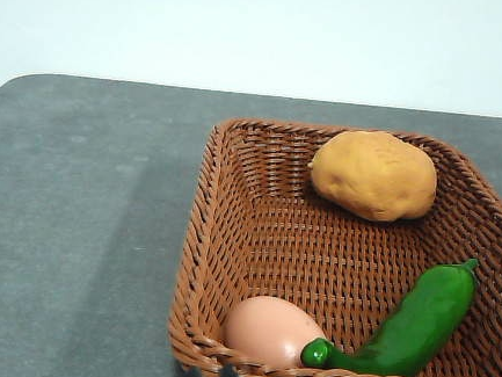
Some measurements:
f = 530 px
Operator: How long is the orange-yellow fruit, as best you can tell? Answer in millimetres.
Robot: 91
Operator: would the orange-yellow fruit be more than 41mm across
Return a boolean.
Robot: True
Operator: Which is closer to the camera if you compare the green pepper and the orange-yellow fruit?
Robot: green pepper
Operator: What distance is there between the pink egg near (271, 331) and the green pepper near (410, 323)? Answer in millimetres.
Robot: 78
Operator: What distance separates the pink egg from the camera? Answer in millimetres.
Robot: 248
